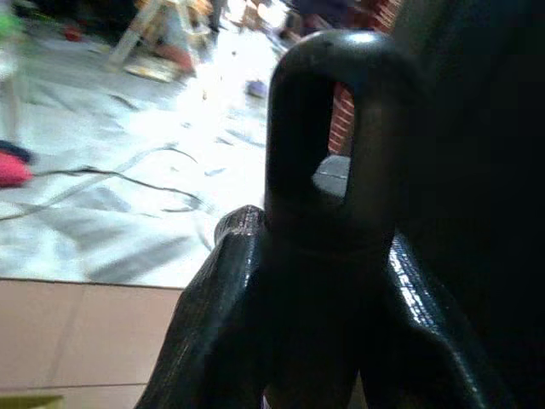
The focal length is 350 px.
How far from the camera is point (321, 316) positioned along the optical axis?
63 millimetres

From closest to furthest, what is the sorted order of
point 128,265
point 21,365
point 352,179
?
point 352,179
point 21,365
point 128,265

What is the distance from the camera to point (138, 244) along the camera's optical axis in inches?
45.20

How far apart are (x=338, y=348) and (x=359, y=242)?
0.92 inches

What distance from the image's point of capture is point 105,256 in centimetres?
107.3

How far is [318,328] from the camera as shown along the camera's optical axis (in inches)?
2.53

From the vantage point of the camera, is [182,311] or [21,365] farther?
[21,365]

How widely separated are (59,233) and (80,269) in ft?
0.561

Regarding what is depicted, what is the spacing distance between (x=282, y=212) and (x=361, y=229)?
0.045ft

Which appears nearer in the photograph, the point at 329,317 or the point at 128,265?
the point at 329,317

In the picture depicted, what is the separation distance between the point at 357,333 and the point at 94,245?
1.186m

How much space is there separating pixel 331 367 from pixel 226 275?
1.19 inches

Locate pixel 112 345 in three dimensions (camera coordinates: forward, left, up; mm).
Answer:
(880, 409, -369)

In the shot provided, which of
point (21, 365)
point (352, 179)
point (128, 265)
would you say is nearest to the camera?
point (352, 179)

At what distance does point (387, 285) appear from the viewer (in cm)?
6.3

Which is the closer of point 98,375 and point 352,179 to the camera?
point 352,179

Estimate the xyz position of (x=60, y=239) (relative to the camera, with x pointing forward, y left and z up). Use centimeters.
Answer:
(107.7, 66.5, -12.2)

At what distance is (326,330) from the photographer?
0.211 ft

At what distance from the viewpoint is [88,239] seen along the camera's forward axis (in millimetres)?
1107

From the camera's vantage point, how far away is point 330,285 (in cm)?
6.1

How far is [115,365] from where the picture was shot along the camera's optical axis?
33.62 inches

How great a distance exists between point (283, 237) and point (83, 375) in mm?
982

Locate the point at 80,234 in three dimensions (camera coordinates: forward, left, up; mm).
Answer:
(1115, 622, -110)
